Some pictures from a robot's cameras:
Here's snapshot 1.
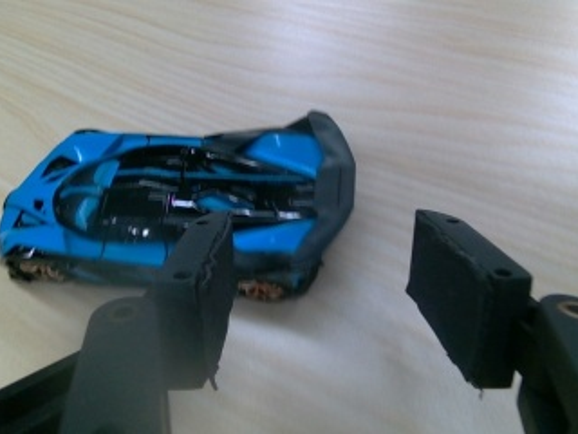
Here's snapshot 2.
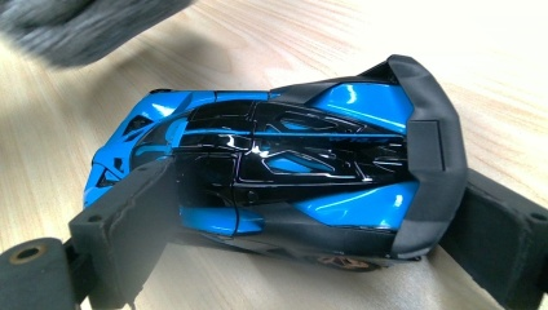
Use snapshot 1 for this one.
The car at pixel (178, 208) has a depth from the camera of 0.153 m.
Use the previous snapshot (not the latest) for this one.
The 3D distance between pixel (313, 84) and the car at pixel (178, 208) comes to 0.106 m.
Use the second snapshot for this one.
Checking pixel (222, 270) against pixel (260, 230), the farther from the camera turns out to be pixel (222, 270).
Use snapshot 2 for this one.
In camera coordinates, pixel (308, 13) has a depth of 0.183 m.
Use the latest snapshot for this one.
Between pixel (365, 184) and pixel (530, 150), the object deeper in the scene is pixel (530, 150).
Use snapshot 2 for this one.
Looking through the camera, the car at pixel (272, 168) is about 0.078 m away.
